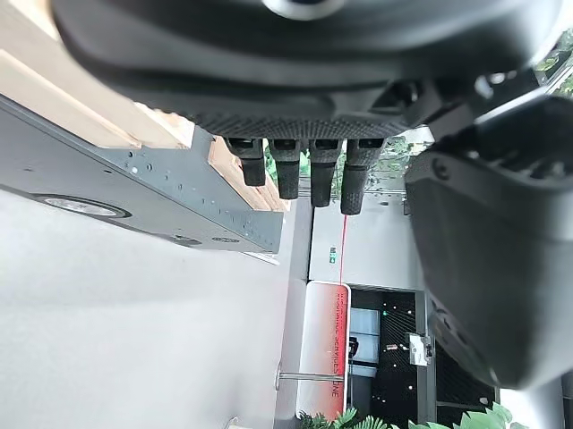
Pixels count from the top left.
<question>Where along the depth axis is the spot at pixel (x=107, y=385), counting from the camera? Measure in centimeters. Answer in JSON.</question>
<answer>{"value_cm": 88.5}</answer>
<question>Where along the depth axis is the spot at pixel (x=171, y=320), counting from the camera? Measure in centimeters. Answer in JSON.</question>
<answer>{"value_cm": 118.6}</answer>
<question>Where along the depth axis is the spot at pixel (x=507, y=190), counting from the camera? Measure in centimeters. Answer in JSON.</question>
<answer>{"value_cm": 5.1}</answer>
<question>Where along the depth axis is the spot at pixel (x=261, y=41), counting from the camera? Measure in centimeters. Answer in JSON.</question>
<answer>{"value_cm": 4.5}</answer>
<question>Where along the depth axis is the spot at pixel (x=185, y=196), counting from the camera? Measure in centimeters. Answer in JSON.</question>
<answer>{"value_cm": 55.9}</answer>
<question>Where along the depth axis is the spot at pixel (x=98, y=131), counting from the camera? Measure in centimeters. Answer in JSON.</question>
<answer>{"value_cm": 32.2}</answer>
<question>depth from camera for the spot at pixel (x=498, y=311)
Measure in centimeters. Answer in JSON.</question>
<answer>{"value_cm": 6.2}</answer>
